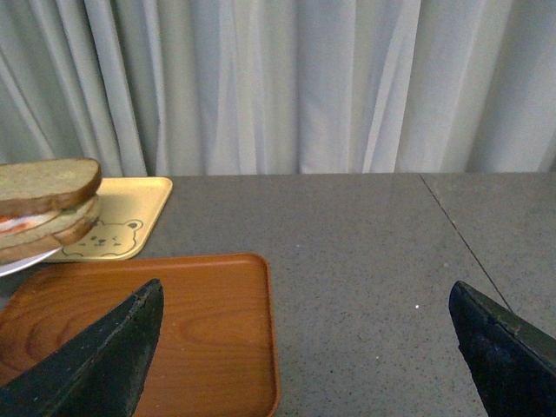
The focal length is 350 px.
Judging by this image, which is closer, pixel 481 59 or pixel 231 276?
pixel 231 276

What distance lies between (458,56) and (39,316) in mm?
685

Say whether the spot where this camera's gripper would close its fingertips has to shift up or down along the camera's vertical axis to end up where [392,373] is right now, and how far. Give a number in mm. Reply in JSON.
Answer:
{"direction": "down", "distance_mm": 134}

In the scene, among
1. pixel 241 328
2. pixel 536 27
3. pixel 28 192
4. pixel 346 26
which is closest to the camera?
pixel 241 328

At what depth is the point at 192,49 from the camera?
56.2 cm

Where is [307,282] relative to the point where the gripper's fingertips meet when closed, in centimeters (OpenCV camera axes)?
(2.9, 6.6, 33.7)

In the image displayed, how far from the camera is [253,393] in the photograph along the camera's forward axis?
318 millimetres

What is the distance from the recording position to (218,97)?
582mm

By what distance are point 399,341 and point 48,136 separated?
692 mm

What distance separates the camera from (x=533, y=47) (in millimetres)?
552

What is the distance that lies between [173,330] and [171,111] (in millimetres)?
403

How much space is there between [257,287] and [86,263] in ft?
0.787

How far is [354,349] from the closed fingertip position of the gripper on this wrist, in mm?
291

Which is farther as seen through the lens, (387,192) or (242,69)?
(387,192)

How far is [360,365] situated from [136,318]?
1.020ft

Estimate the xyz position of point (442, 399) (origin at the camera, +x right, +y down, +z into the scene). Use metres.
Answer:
(0.150, 0.171, 0.313)

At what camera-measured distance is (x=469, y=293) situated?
0.091m

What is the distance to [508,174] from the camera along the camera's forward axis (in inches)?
26.72

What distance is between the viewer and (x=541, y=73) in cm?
56.1

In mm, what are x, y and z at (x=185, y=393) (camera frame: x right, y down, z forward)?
(-86, 168, 318)

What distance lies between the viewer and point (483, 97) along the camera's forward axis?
2.038 feet

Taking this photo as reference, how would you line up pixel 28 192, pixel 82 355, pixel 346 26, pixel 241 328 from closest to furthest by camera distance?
pixel 82 355, pixel 241 328, pixel 28 192, pixel 346 26

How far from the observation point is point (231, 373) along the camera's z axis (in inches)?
13.21

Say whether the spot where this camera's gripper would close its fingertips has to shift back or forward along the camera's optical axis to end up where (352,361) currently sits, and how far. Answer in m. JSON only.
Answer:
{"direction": "forward", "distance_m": 0.245}

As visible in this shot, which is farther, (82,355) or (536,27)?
(536,27)

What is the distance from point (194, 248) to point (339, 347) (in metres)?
0.248

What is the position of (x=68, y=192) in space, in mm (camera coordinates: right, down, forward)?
(-249, -24, 407)
